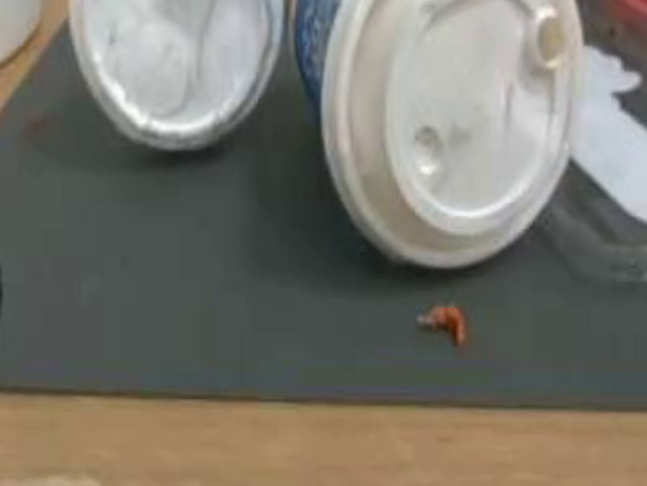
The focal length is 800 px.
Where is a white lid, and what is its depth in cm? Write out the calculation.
Pixel: (174, 2)
Edge pixels: (71, 3), (281, 3)
Size in pixels = 281 - 71 = 210 px
True size ≈ 8.2 cm
Depth = focal length × true size / size in pixels = 800 × 8.2 / 210 = 31.2 cm
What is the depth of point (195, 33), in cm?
31.3
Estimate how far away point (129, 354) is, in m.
0.25
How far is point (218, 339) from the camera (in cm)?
24.9
